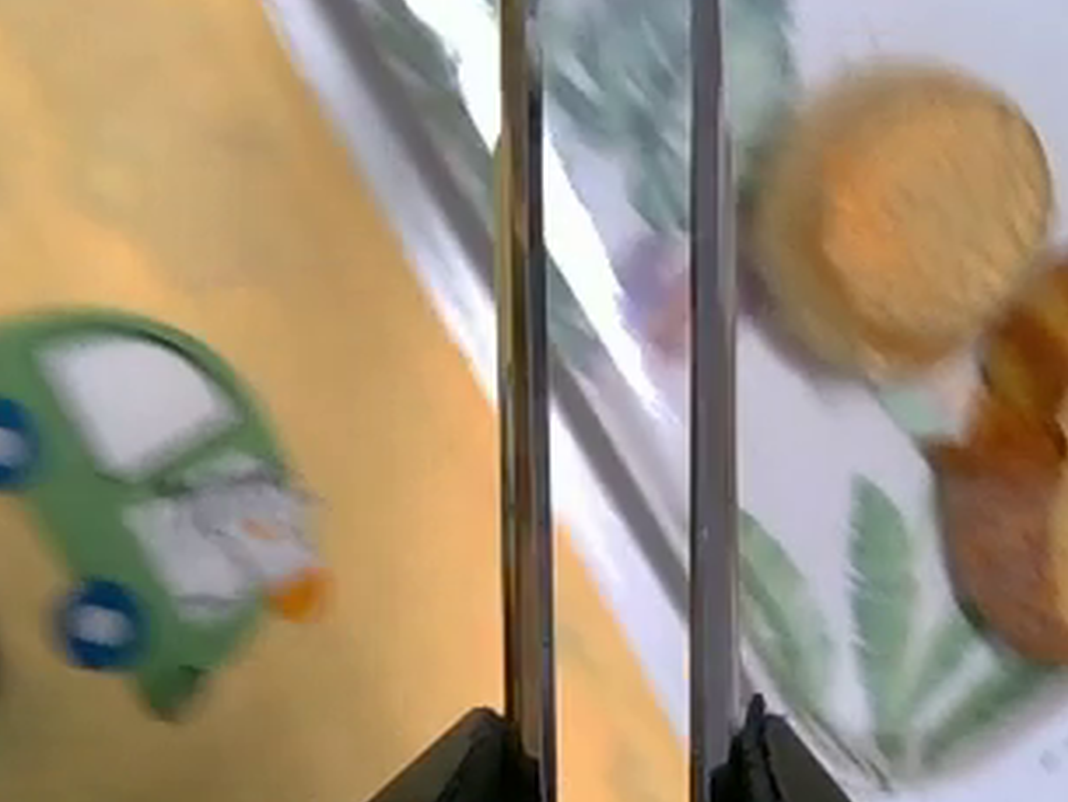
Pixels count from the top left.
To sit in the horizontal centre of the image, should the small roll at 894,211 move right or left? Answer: left
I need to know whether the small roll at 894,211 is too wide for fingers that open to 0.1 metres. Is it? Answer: No
